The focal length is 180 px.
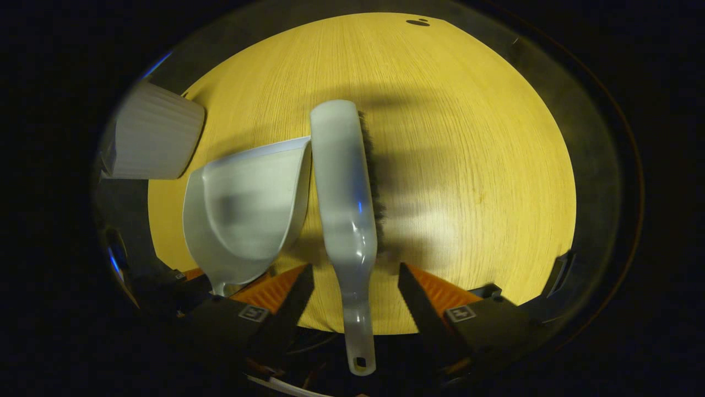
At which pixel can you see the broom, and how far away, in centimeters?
(343, 188), 12.6 centimeters

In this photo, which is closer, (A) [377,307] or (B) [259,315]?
(B) [259,315]

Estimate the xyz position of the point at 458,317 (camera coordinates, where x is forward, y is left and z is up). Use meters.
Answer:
(0.061, -0.052, -0.054)

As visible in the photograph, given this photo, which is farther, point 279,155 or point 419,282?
point 279,155

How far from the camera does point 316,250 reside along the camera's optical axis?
0.569 feet

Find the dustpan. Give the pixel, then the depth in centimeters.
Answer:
(248, 203), 18.0 centimeters

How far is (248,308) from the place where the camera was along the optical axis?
6.8 centimetres

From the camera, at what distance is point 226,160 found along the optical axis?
0.18 metres

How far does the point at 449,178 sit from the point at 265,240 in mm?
196

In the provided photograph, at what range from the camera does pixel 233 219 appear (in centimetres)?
18.6

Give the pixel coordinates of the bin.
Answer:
(155, 138)

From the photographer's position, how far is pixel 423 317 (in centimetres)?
8.7

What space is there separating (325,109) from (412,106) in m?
0.09

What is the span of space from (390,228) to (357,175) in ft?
0.21

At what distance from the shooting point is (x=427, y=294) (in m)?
0.09

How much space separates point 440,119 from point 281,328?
220mm

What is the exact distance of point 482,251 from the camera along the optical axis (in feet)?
0.47

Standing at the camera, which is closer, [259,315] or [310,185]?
[259,315]

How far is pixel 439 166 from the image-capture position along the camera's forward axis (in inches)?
5.62

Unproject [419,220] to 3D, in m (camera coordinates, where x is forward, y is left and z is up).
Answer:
(0.153, -0.064, -0.004)
